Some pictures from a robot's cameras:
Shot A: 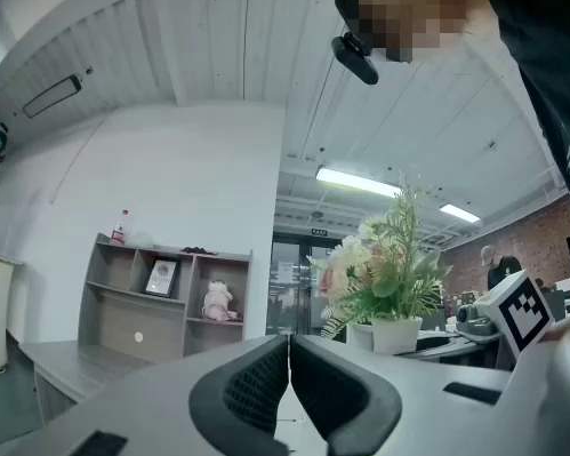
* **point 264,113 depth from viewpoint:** 1.70 m
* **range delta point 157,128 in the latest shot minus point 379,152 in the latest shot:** -0.94 m
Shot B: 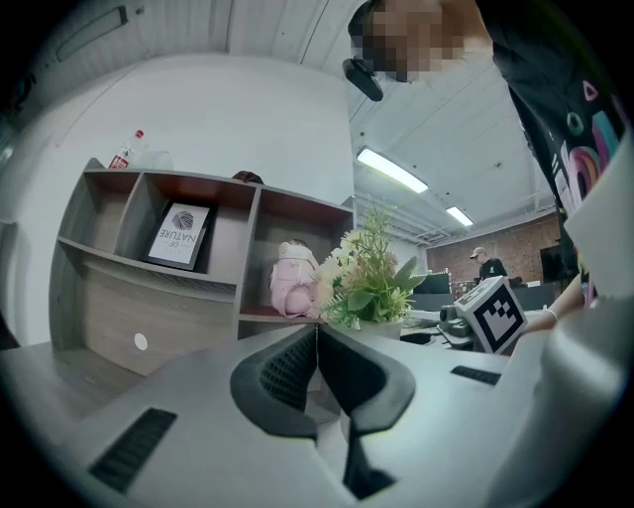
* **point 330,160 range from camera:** 0.65 m
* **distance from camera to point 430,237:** 5.04 m
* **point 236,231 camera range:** 0.45 m
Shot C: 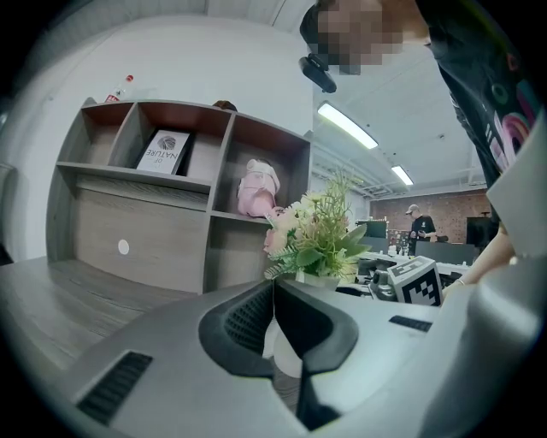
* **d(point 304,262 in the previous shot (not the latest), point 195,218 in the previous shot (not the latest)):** 0.37 m
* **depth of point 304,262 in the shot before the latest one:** 0.38 m
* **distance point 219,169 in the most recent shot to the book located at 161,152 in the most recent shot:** 0.27 m
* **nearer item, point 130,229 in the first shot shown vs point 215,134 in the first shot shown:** point 130,229 in the first shot shown
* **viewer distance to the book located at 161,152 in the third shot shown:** 0.34 m
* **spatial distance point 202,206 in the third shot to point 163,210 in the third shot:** 0.14 m
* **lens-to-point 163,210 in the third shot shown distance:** 0.37 m
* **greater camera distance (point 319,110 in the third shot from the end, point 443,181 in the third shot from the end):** point 443,181 in the third shot from the end
